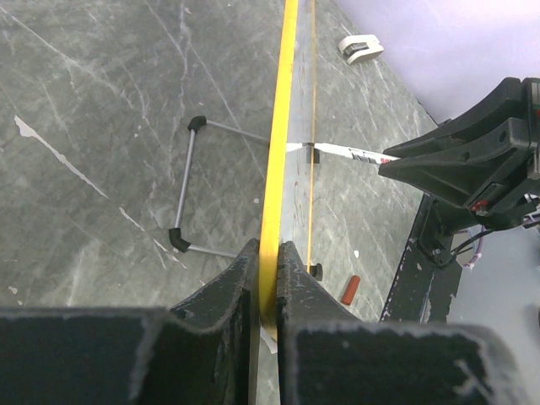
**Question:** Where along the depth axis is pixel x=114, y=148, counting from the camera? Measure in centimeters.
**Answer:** about 35.5 centimetres

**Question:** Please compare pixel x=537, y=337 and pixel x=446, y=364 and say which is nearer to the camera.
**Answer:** pixel x=446, y=364

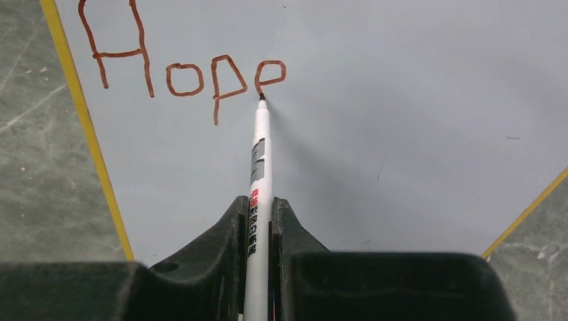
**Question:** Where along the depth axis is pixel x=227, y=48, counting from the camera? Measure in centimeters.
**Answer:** about 17.3 centimetres

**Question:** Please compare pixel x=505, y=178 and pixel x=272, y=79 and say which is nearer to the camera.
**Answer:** pixel x=272, y=79

